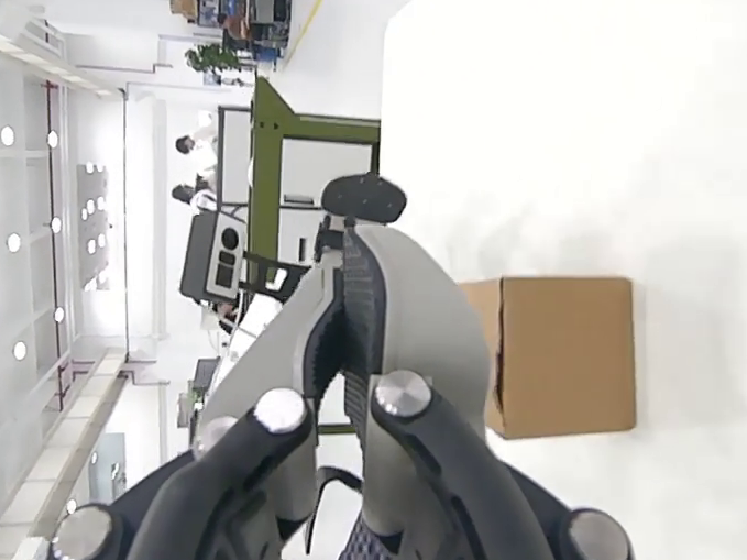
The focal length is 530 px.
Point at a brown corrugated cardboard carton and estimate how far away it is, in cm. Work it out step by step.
Location: (558, 336)
Edge pixels: (546, 277), (552, 435)
Span in pixels = √((552 - 546)² + (435 - 277)²) = 158 px
Real span ≈ 8.4 cm
Distance from the camera = focal length × real span / span in pixels = 530 × 8.4 / 158 = 28.2 cm
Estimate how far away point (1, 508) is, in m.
5.165
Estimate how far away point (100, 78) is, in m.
6.478
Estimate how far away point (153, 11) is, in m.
4.764
